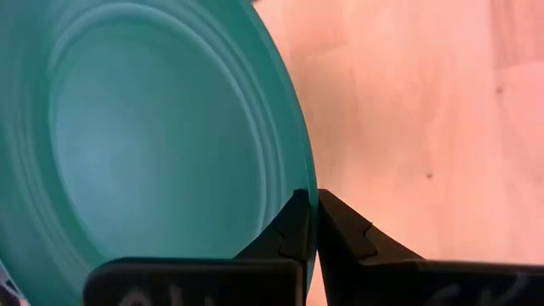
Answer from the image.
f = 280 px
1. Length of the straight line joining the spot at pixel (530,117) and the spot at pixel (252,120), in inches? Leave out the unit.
8
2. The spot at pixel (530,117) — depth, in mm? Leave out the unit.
199
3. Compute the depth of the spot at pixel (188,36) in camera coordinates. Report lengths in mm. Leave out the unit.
145
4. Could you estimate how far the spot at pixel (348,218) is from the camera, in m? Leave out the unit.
0.08
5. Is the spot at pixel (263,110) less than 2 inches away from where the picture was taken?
Nope.
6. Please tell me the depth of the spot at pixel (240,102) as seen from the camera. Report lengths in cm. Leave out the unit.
15
